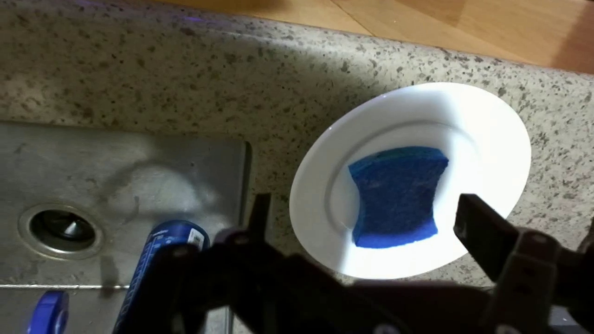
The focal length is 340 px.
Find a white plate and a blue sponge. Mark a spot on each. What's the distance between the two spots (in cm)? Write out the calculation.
White plate: pixel (492, 139), depth ≈ 29.9 cm
Blue sponge: pixel (397, 200), depth ≈ 32.0 cm
Offset in the image plane ≈ 9.5 cm
Depth offset = 32.0 − 29.9 = 2.1 cm
Total distance = √(offset in the image plane² + depth offset²) = √(9.5² + 2.1²) = 9.7 cm
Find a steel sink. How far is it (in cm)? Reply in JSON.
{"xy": [107, 153], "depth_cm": 44.2}
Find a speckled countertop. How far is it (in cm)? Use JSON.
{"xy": [153, 88], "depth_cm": 24.3}
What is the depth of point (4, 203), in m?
0.46
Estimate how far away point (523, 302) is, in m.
0.08
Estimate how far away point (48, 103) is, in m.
0.24
